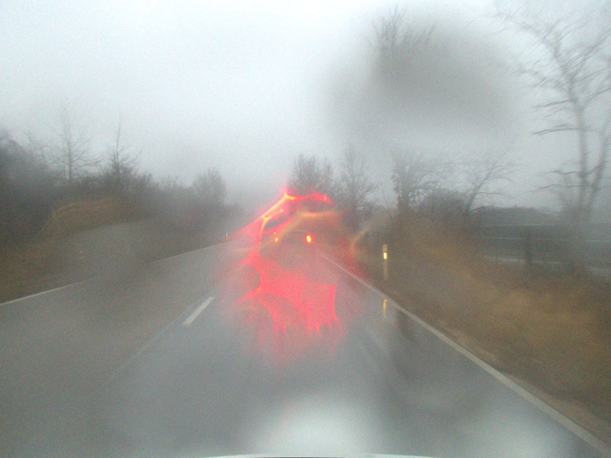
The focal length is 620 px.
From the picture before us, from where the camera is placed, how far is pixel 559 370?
7039 millimetres

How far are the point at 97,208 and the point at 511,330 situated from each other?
94.5 ft

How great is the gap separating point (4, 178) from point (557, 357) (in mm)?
21906

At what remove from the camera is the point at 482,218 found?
22609 millimetres

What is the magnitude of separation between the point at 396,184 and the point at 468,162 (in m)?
3.36

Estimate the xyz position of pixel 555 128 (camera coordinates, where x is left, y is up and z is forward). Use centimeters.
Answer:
(-628, 243, 1561)

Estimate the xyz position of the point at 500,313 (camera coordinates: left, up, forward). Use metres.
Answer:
(-3.45, -1.42, 11.00)

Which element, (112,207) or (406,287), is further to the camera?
(112,207)

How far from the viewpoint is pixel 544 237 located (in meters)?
16.7

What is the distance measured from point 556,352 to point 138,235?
37171mm

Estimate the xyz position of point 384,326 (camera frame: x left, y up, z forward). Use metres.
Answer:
(-2.36, -2.76, 18.42)

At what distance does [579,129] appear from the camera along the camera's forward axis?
609 inches

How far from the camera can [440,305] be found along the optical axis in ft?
40.1

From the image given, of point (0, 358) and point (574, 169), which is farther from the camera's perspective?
point (574, 169)

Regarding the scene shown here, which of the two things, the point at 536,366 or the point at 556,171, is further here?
the point at 556,171

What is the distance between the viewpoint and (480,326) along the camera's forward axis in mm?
9987

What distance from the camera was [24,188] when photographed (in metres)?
24.6

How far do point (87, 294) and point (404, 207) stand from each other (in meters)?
17.9

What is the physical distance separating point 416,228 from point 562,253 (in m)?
11.2

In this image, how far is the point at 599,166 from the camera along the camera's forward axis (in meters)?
15.3

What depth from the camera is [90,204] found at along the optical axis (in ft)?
107

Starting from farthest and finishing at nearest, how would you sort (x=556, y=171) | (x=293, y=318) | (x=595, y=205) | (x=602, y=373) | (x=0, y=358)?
1. (x=293, y=318)
2. (x=595, y=205)
3. (x=556, y=171)
4. (x=0, y=358)
5. (x=602, y=373)

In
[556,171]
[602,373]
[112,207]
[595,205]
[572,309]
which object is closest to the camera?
[602,373]
